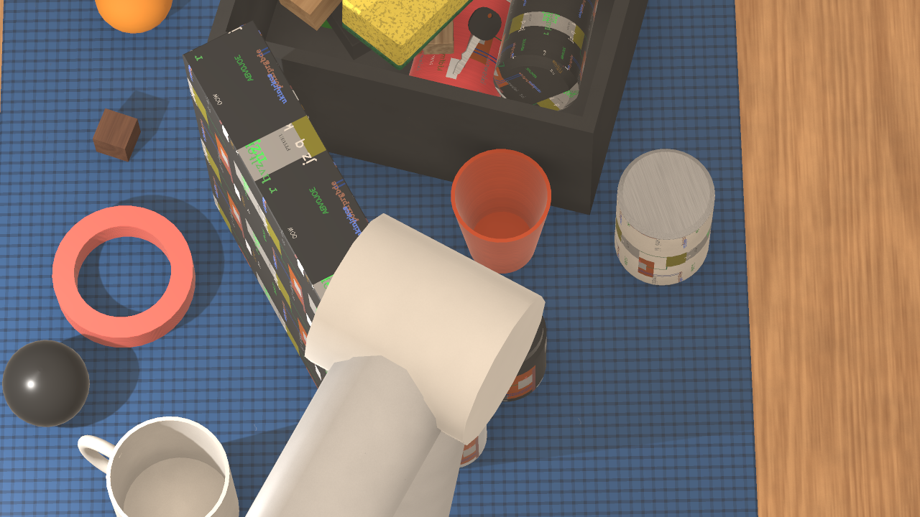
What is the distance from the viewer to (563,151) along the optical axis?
9.186ft

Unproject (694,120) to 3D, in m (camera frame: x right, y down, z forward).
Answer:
(0.187, -0.110, 2.937)

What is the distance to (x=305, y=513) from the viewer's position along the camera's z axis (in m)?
2.200

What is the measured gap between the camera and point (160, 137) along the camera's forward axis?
9.647 ft

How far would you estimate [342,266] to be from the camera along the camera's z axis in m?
2.221

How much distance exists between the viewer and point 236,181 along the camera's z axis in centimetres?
270.3

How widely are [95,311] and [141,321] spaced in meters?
0.037

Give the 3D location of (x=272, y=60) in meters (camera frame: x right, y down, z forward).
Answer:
(-0.134, -0.142, 2.639)

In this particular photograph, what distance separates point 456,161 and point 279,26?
0.202m

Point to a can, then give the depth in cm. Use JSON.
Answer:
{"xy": [663, 216], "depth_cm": 279.1}

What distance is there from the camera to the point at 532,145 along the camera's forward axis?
9.204 feet

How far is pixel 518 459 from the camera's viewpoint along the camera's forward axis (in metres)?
2.841

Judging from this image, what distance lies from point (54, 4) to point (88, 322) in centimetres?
28.5

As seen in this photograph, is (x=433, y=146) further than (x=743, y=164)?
No

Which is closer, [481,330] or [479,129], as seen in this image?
[481,330]

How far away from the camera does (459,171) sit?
9.246ft

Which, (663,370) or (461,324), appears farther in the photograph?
(663,370)

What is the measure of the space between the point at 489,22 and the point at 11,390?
466mm

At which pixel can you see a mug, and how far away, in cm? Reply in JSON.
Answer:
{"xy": [165, 470], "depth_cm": 283.9}
